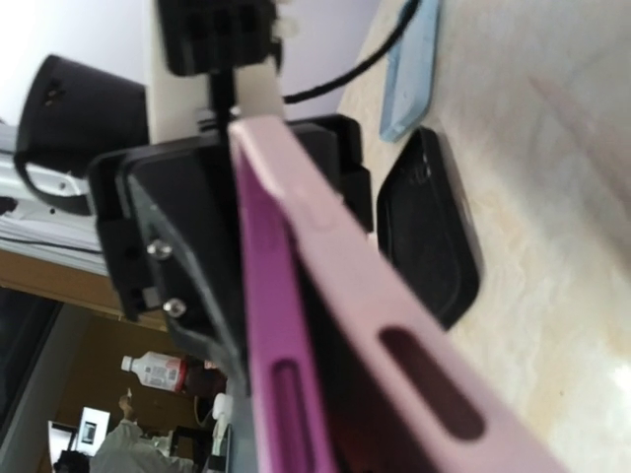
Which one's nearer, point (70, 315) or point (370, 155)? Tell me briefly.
Going with point (370, 155).

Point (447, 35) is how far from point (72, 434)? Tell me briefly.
Roughly 3.983 m.

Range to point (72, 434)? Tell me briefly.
Close to 3.445 m.

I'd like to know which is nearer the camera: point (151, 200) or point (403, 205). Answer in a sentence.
Point (151, 200) is nearer.

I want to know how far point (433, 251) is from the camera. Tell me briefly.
Close to 0.289 m.

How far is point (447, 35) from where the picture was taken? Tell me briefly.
Maybe 0.358 m.

